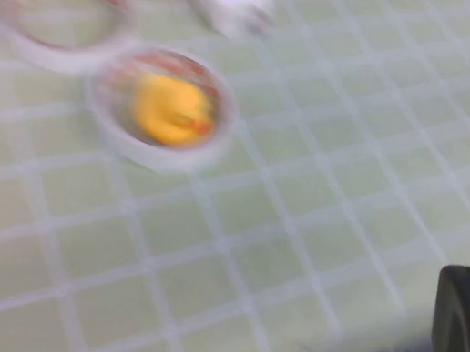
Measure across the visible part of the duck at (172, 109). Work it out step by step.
Physical size ≈ 4.3 cm
Endpoints: (161, 143), (182, 80)
Apparent size = √((182 - 161)² + (143 - 80)²) = 66 px
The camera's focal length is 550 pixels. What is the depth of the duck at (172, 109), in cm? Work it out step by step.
Distance from the camera = focal length × physical size / apparent size = 550 × 4.3 / 66 = 35.8 cm
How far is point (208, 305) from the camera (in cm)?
31.8
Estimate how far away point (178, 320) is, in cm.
30.9
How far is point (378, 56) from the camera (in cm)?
47.1
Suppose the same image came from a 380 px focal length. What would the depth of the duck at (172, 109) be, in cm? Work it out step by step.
Distance from the camera = focal length × physical size / apparent size = 380 × 4.3 / 66 = 24.8 cm
